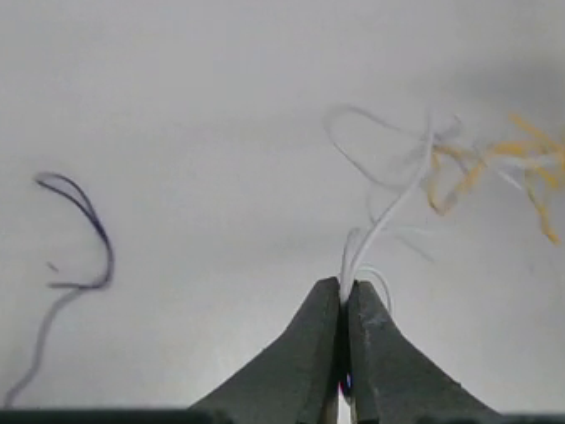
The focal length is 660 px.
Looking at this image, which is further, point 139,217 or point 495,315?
point 495,315

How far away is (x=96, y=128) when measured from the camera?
0.397 m

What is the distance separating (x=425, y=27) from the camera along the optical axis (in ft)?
1.524

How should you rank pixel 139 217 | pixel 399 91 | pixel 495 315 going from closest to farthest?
pixel 139 217 < pixel 495 315 < pixel 399 91

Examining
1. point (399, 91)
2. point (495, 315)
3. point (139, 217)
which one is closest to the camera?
point (139, 217)

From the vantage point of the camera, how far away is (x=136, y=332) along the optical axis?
370 millimetres

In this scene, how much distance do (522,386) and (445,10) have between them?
0.269 m

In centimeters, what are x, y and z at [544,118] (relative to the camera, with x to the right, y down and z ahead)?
(19.2, -6.9, 46.6)

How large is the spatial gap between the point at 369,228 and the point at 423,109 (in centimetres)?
9.6

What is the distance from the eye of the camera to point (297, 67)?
0.434 meters

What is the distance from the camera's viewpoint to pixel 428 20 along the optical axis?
0.467m

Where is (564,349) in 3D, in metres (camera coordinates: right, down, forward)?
(0.187, 0.091, 0.419)

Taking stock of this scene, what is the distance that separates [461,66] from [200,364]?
273mm

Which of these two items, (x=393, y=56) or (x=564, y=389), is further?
(x=393, y=56)

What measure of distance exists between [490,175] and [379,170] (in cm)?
8.2

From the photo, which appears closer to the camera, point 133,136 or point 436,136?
point 133,136

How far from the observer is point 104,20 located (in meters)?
0.416

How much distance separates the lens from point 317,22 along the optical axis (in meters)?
0.447

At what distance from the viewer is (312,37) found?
1.454 ft

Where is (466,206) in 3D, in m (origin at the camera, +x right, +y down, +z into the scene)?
(0.124, -0.003, 0.433)

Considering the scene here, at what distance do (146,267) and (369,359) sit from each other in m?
0.299

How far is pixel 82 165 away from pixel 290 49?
15.1 centimetres

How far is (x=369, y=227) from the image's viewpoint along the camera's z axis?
41.4 centimetres
